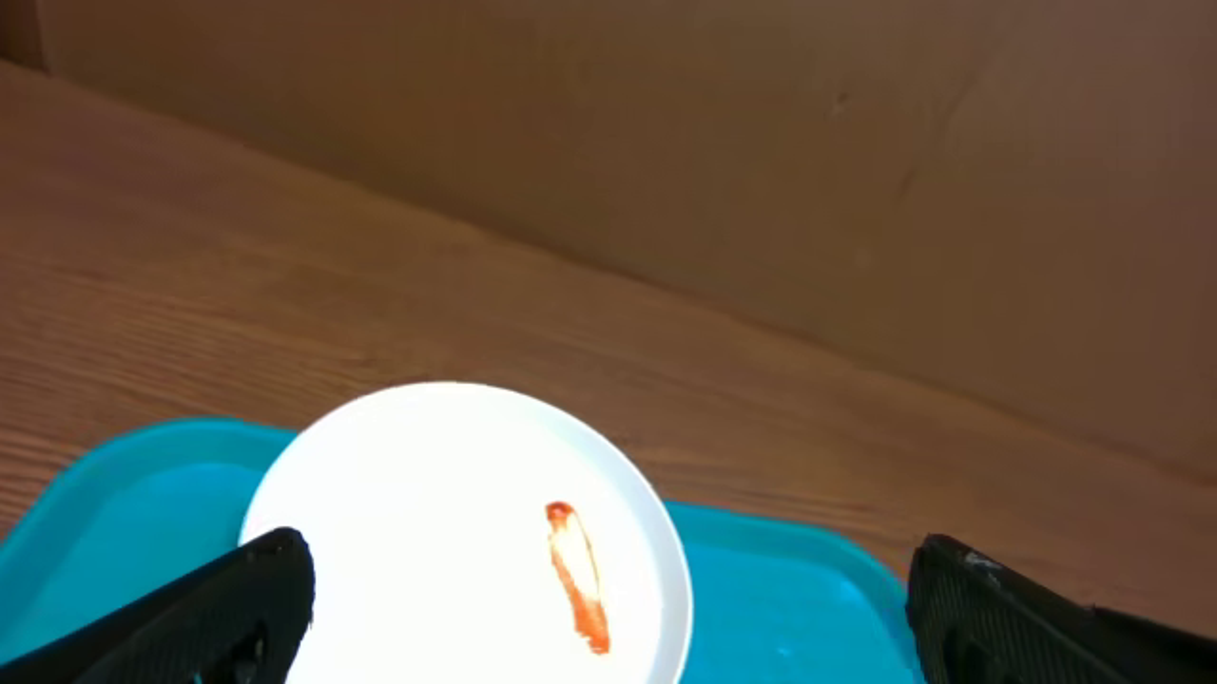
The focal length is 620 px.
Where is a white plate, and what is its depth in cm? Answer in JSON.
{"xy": [415, 483], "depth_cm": 29.5}
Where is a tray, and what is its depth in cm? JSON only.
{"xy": [134, 519], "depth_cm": 24.3}
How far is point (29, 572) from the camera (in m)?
0.212
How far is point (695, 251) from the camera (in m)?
0.621
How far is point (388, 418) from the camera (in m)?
0.293
